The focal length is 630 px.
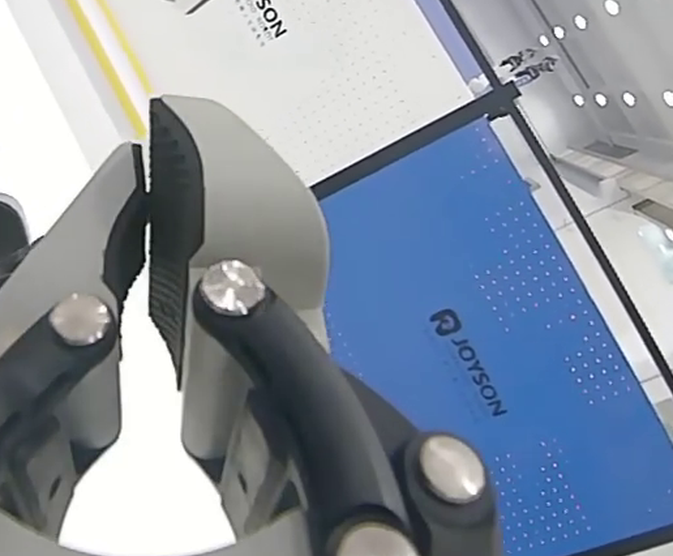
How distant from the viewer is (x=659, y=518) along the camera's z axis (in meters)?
2.140

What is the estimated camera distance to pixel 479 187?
163.3cm

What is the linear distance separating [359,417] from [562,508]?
2.196 meters

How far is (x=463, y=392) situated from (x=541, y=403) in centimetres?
19.5

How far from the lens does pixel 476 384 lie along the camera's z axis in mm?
1884

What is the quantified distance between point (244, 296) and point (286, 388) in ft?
0.044

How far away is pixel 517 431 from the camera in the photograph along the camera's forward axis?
6.447ft

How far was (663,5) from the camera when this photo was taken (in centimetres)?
459.8

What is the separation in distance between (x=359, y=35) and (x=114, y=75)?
0.661m

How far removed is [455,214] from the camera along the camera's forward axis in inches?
65.37

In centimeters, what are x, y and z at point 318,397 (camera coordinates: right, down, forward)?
(-0.2, 1.3, 8.3)

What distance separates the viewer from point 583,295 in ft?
5.806

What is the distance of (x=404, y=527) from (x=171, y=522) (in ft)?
1.729

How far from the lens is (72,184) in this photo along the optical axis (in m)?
0.574

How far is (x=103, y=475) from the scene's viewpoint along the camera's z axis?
49.7cm

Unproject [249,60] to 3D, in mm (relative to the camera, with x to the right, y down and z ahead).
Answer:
(-192, -504, 1484)

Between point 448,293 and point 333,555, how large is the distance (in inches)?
67.15

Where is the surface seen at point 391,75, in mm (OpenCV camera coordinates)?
(139, -459, 1499)
